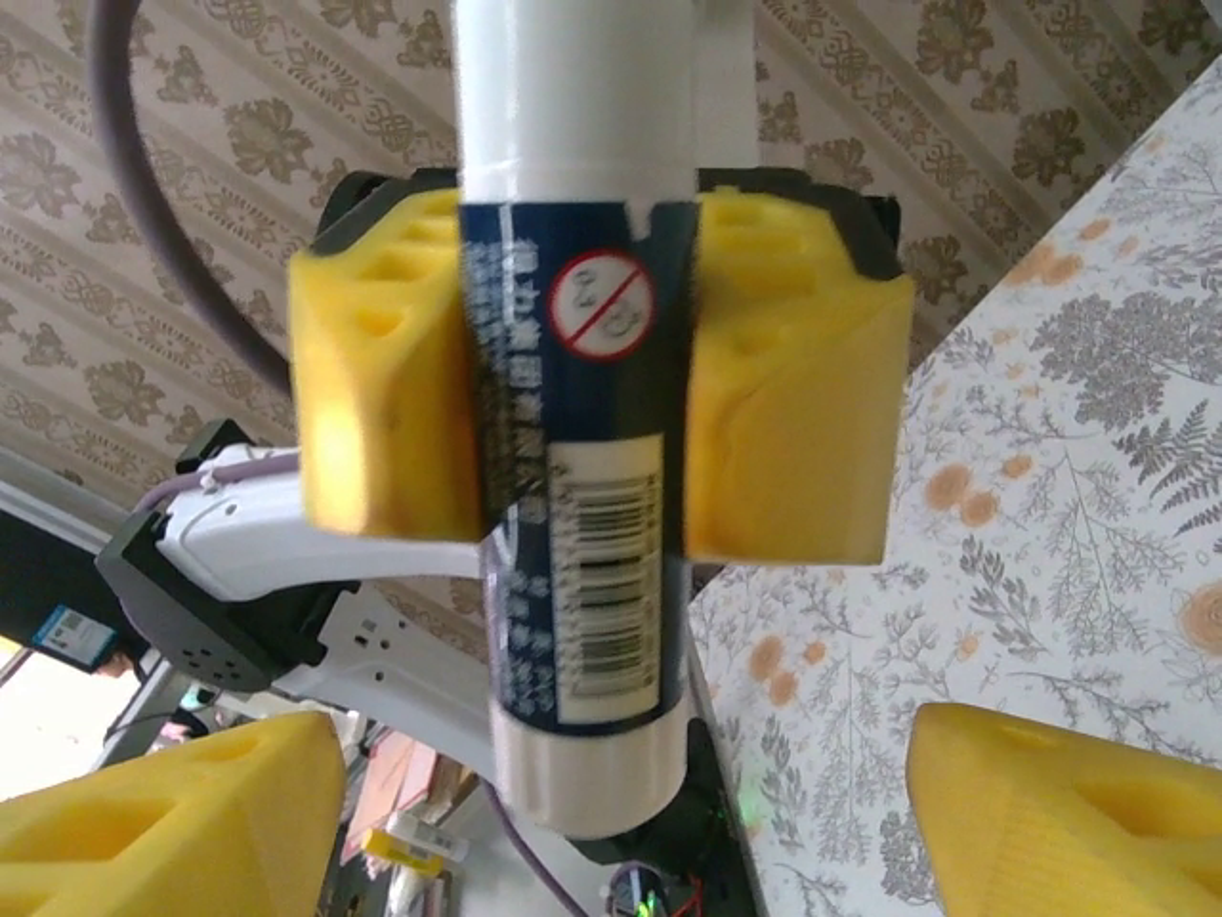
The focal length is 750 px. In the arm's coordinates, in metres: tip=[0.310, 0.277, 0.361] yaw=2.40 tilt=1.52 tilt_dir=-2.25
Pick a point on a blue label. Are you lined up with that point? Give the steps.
Blue label: pixel (579, 306)
Spot straight below the gripper: (626, 742)
Error right in the image ≈ 0.040 m, after correcting for the viewing angle (in raw pixels, the point is left of the landing spot)
Error up in the image ≈ 0.003 m
Image right, in the arm's axes = (cos(yaw), sin(yaw)) = (cos(2.40), sin(2.40)) = (-0.737, 0.675)
Image up, in the arm's axes = (-sin(yaw), cos(yaw)) = (-0.675, -0.737)
Move = error right × image right + error up × image up = 0.040 × (-0.737, 0.675) + 0.003 × (-0.675, -0.737) = (-0.032, 0.025) m
Target = tip + move = (0.310, 0.277) + (-0.032, 0.025) = (0.278, 0.302) m
Distance to move = √((-0.032)² + 0.025²) = 0.041 m
Lined up (within 0.02 m)? 0.041 ≥ 0.02, so no
